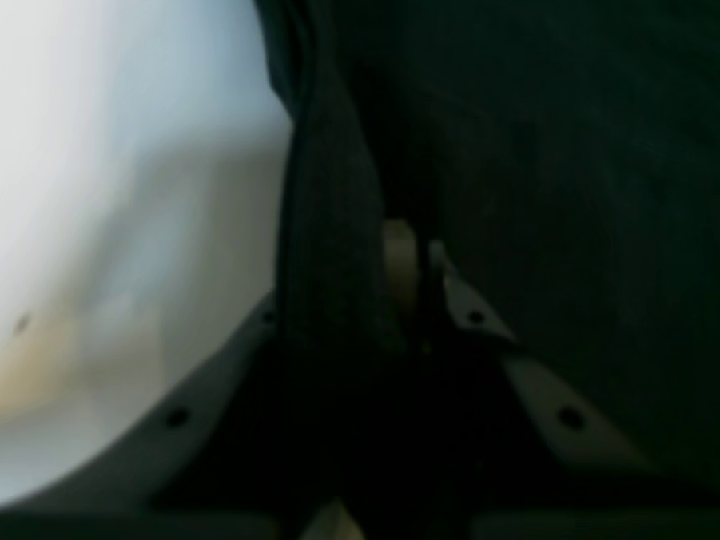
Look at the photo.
The depth gap between the spot at column 539, row 526 and the farther spot at column 482, row 255 is 10 centimetres.
The camera's distance to the spot at column 715, row 168 comes out to 17 centimetres.
From the spot at column 582, row 239 to the spot at column 649, row 418 it is 7 centimetres.
A straight line from the spot at column 539, row 526 to the spot at column 482, row 255 would be 11 centimetres long.
The spot at column 649, row 418 is at a depth of 15 centimetres.
From where the picture was taken, the spot at column 176, row 421 is about 7 centimetres away.
